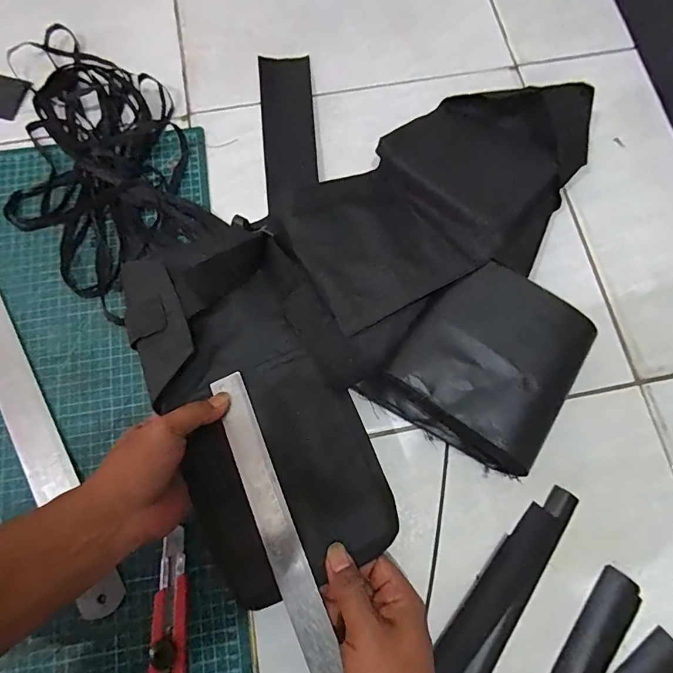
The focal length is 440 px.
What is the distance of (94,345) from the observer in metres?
0.438

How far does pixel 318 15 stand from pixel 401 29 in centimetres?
10.7

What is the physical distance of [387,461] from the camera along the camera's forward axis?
0.410 m

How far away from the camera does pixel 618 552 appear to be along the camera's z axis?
1.270ft

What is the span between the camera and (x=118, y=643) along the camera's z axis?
1.203 feet

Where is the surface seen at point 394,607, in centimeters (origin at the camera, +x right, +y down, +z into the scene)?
(4.1, 19.1, 31.2)

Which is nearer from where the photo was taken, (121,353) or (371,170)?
(121,353)

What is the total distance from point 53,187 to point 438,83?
1.499 feet

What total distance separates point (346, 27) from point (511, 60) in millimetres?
213

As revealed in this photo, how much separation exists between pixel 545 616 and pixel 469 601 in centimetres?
6.5

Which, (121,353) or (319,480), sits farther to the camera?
(121,353)

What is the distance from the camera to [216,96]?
20.90 inches

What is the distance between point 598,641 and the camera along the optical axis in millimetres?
369

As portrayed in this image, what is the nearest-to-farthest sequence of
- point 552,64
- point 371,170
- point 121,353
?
1. point 121,353
2. point 371,170
3. point 552,64

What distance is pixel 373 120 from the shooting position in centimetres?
51.9

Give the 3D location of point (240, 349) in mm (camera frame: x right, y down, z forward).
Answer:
(-87, 11, 402)

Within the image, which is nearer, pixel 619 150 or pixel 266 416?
pixel 266 416

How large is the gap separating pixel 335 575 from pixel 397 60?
1.919 ft

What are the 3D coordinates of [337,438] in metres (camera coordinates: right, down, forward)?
(0.001, 0.088, 0.381)

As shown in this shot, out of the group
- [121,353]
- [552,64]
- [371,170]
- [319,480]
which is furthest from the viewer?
[552,64]

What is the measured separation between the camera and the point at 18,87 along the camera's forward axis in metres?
0.524

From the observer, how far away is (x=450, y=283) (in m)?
0.418

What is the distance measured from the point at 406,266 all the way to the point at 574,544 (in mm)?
290
